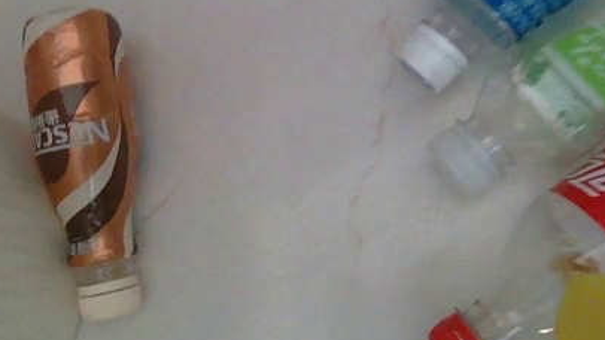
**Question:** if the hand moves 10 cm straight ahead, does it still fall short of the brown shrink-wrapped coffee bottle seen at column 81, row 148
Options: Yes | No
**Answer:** Yes

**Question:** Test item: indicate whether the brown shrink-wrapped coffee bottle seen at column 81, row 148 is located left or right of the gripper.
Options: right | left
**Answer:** left

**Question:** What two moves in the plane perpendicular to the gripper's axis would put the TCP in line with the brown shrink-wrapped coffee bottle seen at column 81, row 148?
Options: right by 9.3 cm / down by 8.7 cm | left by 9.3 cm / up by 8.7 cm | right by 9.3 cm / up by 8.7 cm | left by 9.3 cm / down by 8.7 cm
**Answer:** left by 9.3 cm / down by 8.7 cm

